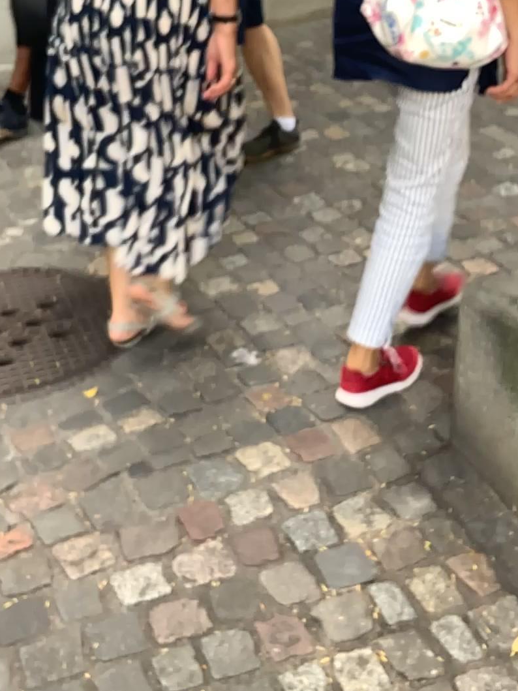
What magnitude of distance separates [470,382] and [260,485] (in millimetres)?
486

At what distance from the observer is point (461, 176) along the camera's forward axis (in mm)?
3597

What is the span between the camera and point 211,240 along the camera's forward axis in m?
3.21

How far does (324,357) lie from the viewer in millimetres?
2612

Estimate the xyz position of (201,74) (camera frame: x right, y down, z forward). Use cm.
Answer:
(-13, -60, 231)

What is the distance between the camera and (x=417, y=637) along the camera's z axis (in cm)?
187

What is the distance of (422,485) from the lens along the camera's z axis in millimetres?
2202

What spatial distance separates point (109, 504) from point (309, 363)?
0.67 meters

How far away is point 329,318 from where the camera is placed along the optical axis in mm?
2777

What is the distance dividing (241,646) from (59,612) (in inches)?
13.1

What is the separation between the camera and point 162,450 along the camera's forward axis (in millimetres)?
2315

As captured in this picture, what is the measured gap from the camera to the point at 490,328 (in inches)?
82.2

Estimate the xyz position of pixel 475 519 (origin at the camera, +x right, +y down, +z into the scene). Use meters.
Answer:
(0.43, 0.35, 2.11)

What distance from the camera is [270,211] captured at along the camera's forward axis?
3.39 meters

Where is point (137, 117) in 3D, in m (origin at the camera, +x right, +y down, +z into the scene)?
(-0.27, -0.51, 2.34)

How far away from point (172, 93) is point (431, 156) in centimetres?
59
